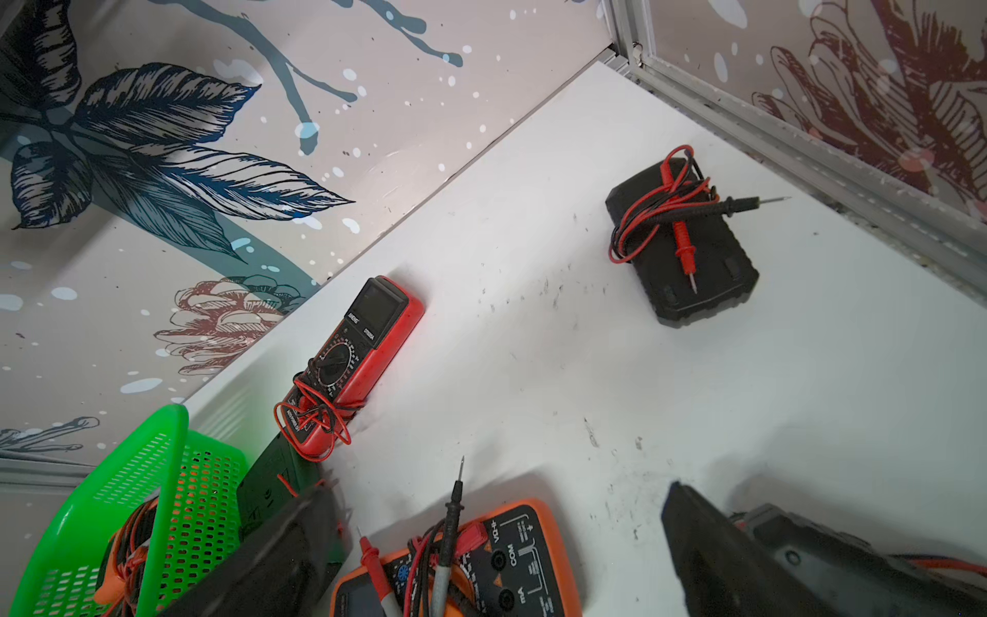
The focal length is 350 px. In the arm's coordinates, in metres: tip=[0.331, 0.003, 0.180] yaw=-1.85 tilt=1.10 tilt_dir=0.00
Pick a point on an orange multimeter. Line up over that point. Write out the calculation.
Orange multimeter: pixel (515, 573)
Spot straight below the gripper: (622, 526)
Error right in the picture ~ -0.062 m
Error up in the picture ~ -0.024 m
Picture right, in the arm's axes = (cos(yaw), sin(yaw)) = (cos(-1.85), sin(-1.85)) = (-0.276, -0.961)
Picture up, in the arm's axes = (-sin(yaw), cos(yaw)) = (0.961, -0.276)
Move = error right * picture right + error up * picture up = -0.062 * (-0.276, -0.961) + (-0.024) * (0.961, -0.276) = (-0.006, 0.066) m
Goal = tip + move = (0.331, 0.003) + (-0.006, 0.066) = (0.325, 0.069) m
Length of the move = sqrt((-0.006)**2 + 0.066**2) = 0.066 m
Lined up already (within 0.02 m)? 0.066 >= 0.02, so no
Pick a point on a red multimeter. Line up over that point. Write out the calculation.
Red multimeter: pixel (324, 401)
Spot straight below the gripper: (622, 526)
Error right in the picture ~ -0.275 m
Error up in the picture ~ 0.103 m
Picture right, in the arm's axes = (cos(yaw), sin(yaw)) = (cos(-1.85), sin(-1.85)) = (-0.276, -0.961)
Picture up, in the arm's axes = (-sin(yaw), cos(yaw)) = (0.961, -0.276)
Move = error right * picture right + error up * picture up = -0.275 * (-0.276, -0.961) + 0.103 * (0.961, -0.276) = (0.175, 0.236) m
Goal = tip + move = (0.331, 0.003) + (0.175, 0.236) = (0.506, 0.239) m
Length of the move = sqrt(0.175**2 + 0.236**2) = 0.294 m
Lined up already (within 0.02 m)? 0.294 >= 0.02, so no
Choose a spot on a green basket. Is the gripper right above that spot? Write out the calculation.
Green basket: pixel (200, 474)
Spot straight below the gripper: (622, 526)
Error right in the picture ~ -0.414 m
Error up in the picture ~ 0.044 m
Picture right, in the arm's axes = (cos(yaw), sin(yaw)) = (cos(-1.85), sin(-1.85)) = (-0.276, -0.961)
Picture up, in the arm's axes = (-sin(yaw), cos(yaw)) = (0.961, -0.276)
Move = error right * picture right + error up * picture up = -0.414 * (-0.276, -0.961) + 0.044 * (0.961, -0.276) = (0.157, 0.386) m
Goal = tip + move = (0.331, 0.003) + (0.157, 0.386) = (0.488, 0.389) m
Length of the move = sqrt(0.157**2 + 0.386**2) = 0.417 m
Lined up (within 0.02 m)? 0.417 >= 0.02, so no
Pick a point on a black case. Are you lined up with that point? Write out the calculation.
Black case: pixel (725, 268)
Spot straight below the gripper: (622, 526)
Error right in the picture ~ 0.098 m
Error up in the picture ~ 0.135 m
Picture right, in the arm's axes = (cos(yaw), sin(yaw)) = (cos(-1.85), sin(-1.85)) = (-0.276, -0.961)
Picture up, in the arm's axes = (-sin(yaw), cos(yaw)) = (0.961, -0.276)
Move = error right * picture right + error up * picture up = 0.098 * (-0.276, -0.961) + 0.135 * (0.961, -0.276) = (0.103, -0.131) m
Goal = tip + move = (0.331, 0.003) + (0.103, -0.131) = (0.434, -0.128) m
Length of the move = sqrt(0.103**2 + (-0.131)**2) = 0.167 m
Lined up (within 0.02 m)? 0.167 >= 0.02, so no
